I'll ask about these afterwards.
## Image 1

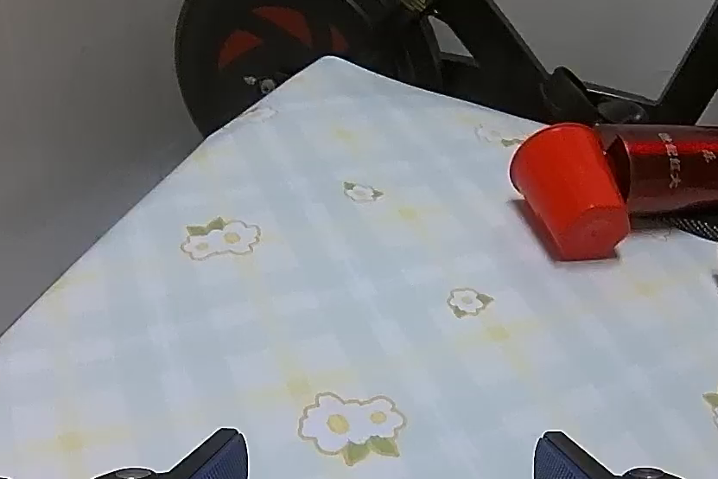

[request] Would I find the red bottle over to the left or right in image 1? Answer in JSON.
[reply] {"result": "right"}
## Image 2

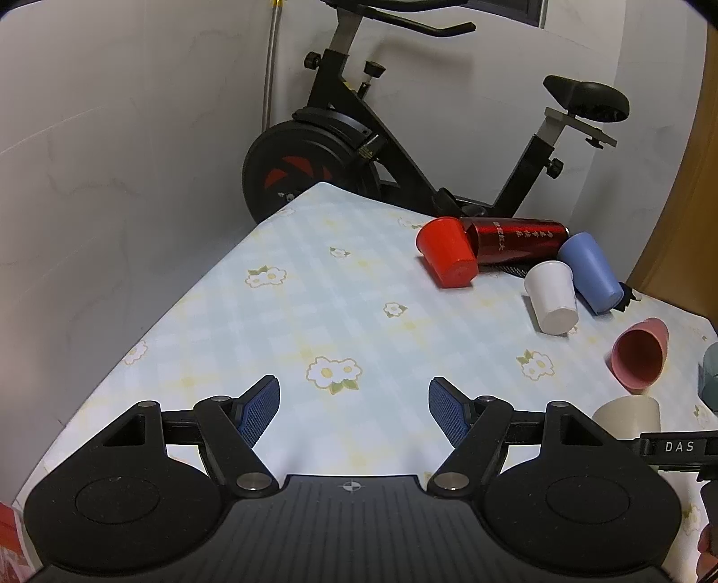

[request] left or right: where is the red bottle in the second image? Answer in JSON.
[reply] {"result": "right"}
